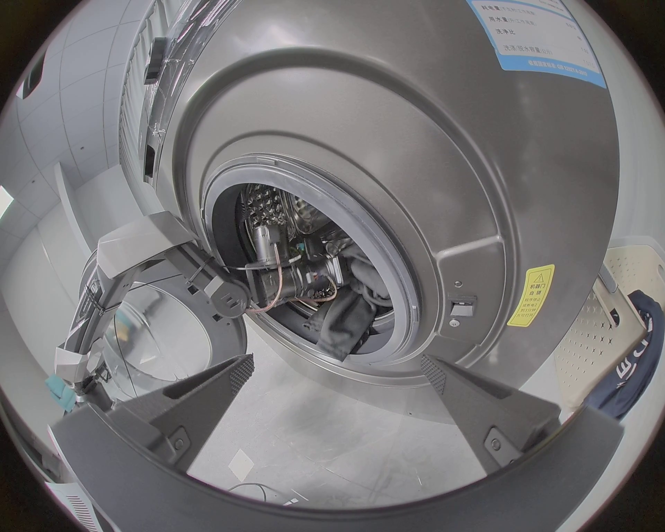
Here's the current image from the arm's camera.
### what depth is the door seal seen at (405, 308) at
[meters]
0.137 meters

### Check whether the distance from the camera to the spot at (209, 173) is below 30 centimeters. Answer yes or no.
yes

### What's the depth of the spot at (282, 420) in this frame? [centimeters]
47.3 centimeters

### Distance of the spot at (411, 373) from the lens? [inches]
8.4 inches

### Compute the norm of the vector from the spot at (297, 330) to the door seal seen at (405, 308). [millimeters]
257 millimeters

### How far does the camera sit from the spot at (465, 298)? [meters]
0.108 meters

